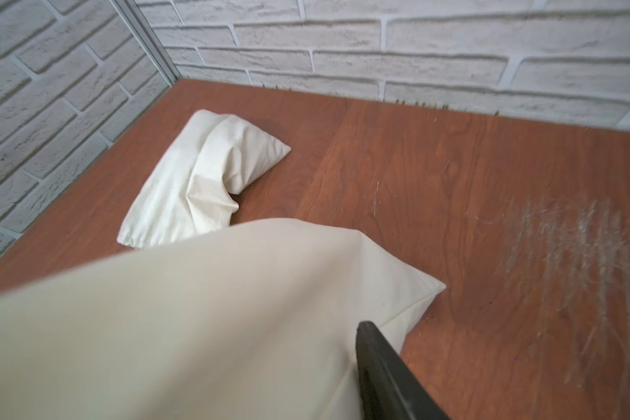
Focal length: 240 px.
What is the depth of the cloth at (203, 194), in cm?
36.3
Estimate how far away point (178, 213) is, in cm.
34.8
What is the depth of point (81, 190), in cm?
52.3
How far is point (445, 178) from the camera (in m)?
0.328
